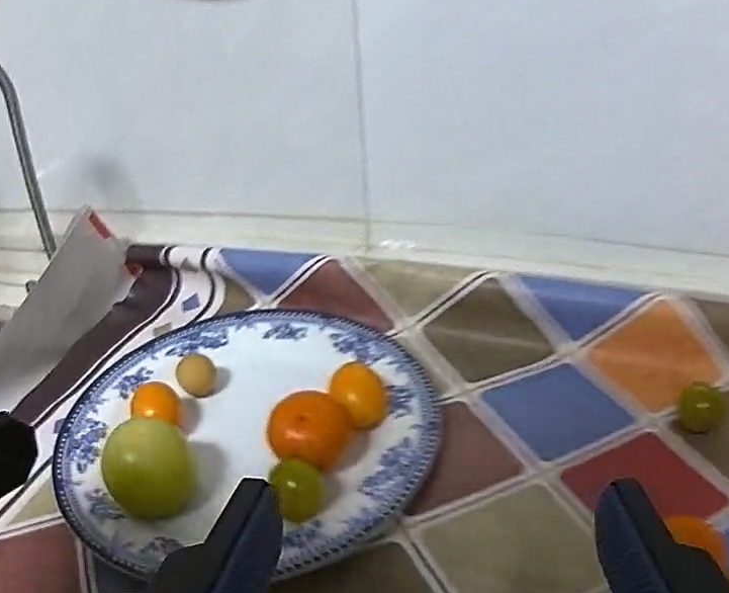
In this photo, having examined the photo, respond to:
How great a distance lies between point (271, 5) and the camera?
37.4 cm

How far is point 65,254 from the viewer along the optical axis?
422 millimetres

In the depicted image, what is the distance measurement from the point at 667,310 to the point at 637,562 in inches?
11.78

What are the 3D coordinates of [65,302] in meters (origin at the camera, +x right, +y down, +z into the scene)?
(-0.223, 0.002, 0.426)

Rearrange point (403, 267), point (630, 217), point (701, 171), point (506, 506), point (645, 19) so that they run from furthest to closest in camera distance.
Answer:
point (403, 267) > point (630, 217) > point (701, 171) > point (645, 19) > point (506, 506)

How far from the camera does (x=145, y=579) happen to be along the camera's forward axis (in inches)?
9.74

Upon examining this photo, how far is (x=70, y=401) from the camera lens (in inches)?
14.91

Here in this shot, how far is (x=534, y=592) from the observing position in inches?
9.29

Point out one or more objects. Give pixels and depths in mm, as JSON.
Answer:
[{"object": "small tan fruit", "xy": [194, 375], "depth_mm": 363}, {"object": "large green fruit", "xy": [148, 466], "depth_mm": 275}, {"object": "blue-and-white plate", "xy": [388, 474], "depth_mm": 291}, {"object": "small green fruit", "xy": [701, 406], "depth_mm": 297}]

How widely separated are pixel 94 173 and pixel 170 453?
31.0 centimetres

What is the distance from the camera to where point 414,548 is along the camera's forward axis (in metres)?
0.264

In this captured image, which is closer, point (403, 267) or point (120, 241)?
point (403, 267)

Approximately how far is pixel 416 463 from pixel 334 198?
20.9cm

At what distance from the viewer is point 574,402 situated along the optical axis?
340 mm

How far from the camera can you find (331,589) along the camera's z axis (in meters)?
0.249

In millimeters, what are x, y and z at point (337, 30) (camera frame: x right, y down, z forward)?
(-20, -167, 370)

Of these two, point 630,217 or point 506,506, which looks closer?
point 506,506

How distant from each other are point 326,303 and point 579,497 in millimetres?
220
